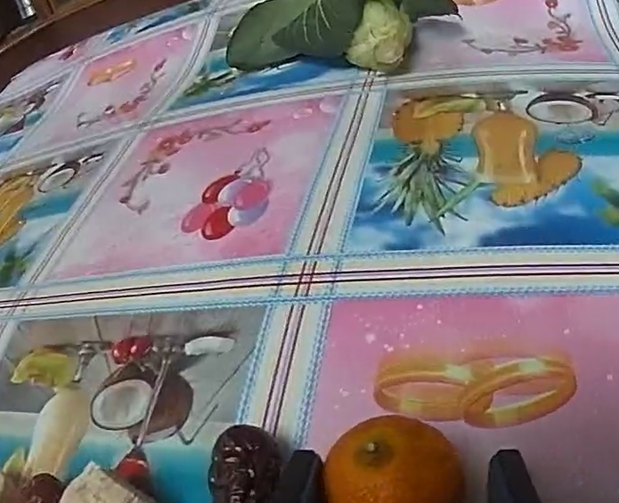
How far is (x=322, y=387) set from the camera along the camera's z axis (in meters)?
0.150

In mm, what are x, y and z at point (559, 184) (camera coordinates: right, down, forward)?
(91, -27, 187)

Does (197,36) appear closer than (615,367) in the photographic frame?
No

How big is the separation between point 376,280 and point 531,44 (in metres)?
0.203

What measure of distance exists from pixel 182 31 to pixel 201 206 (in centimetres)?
25.5

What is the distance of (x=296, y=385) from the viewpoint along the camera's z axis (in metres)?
0.153

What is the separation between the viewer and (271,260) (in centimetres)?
19.6

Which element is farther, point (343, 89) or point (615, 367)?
point (343, 89)

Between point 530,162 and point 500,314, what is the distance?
3.16 inches

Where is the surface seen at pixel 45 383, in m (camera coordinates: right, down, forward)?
(-0.101, 0.045, 0.186)

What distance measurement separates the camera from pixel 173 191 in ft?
0.838

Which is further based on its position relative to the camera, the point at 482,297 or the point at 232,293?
the point at 232,293

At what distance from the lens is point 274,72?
336 mm

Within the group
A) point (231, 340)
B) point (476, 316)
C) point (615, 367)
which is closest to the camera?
point (615, 367)

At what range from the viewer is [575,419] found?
120 mm

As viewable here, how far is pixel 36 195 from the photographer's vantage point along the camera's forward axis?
313mm

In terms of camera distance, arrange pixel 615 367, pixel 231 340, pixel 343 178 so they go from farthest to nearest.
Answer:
pixel 343 178 → pixel 231 340 → pixel 615 367

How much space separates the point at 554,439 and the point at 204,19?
1.354 ft

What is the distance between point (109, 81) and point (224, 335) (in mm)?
330

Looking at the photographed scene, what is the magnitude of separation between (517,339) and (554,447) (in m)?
0.035

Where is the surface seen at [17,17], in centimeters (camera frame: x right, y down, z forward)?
(-87.2, -70.2, 133.8)

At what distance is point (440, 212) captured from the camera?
0.192 m

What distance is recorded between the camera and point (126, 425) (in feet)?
0.524
